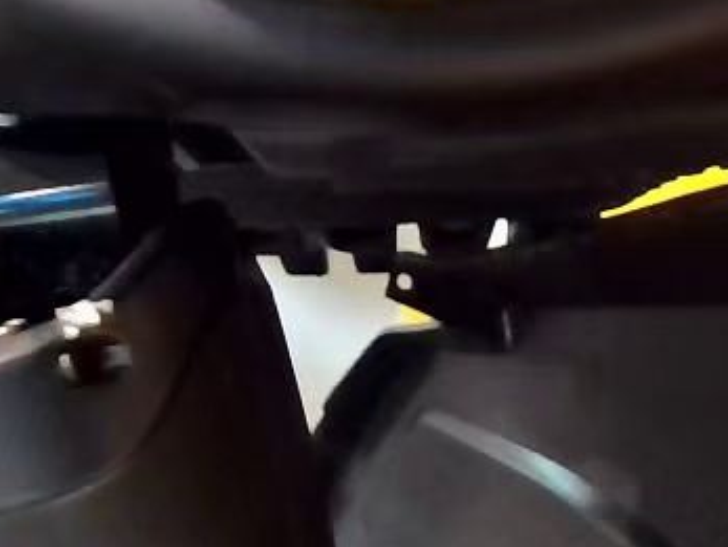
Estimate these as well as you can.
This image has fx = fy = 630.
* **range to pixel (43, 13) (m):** 0.049
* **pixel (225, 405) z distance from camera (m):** 0.062
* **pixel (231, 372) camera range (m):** 0.064
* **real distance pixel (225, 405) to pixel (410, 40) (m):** 0.037
